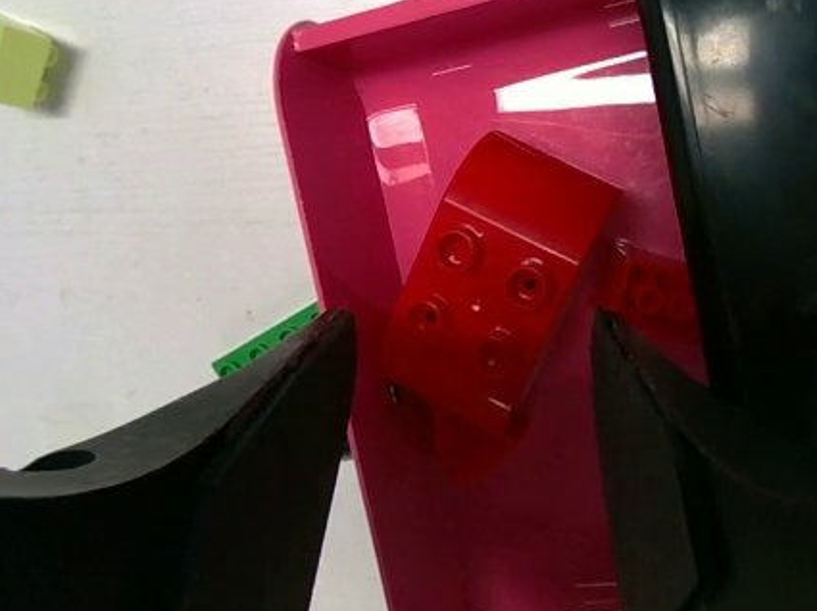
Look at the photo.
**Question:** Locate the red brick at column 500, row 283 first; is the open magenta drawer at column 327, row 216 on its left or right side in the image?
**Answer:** left

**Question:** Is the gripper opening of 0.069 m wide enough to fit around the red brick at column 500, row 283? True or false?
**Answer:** true

